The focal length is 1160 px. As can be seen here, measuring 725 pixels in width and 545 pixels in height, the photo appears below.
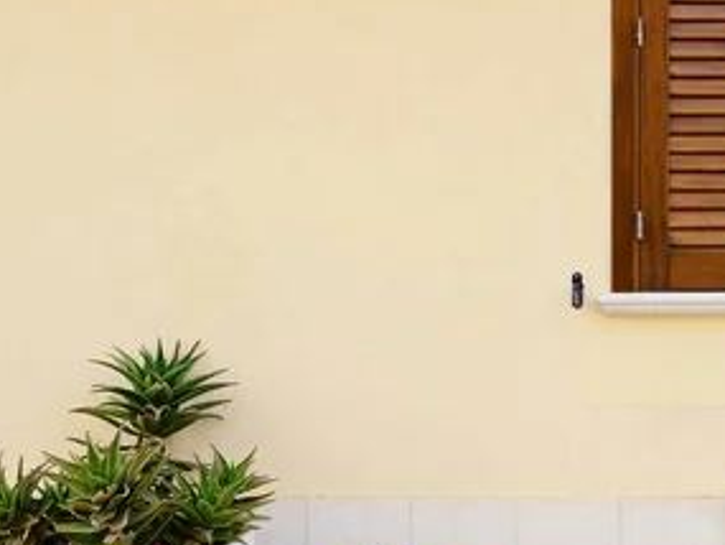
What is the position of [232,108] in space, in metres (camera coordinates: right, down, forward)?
(-0.40, -0.52, 3.73)

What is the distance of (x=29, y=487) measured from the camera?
340 centimetres

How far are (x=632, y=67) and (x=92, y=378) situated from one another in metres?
1.97

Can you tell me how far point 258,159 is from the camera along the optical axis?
147 inches

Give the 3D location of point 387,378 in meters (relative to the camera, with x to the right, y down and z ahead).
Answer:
(0.08, 0.33, 3.72)

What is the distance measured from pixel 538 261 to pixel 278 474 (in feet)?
3.50

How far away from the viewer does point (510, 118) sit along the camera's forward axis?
11.9 feet

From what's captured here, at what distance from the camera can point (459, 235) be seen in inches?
145

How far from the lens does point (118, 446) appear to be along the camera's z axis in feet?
11.5

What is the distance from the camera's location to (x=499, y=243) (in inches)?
144

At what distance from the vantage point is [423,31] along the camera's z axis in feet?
12.0

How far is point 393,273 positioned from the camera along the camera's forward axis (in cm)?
370

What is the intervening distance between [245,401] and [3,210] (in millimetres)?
973

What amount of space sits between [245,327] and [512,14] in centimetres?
130

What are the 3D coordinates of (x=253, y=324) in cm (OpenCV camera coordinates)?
(-34, 16, 376)

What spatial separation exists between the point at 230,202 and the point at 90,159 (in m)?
0.46

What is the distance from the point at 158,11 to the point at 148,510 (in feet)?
5.04

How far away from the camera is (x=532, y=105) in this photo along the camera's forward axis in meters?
3.62
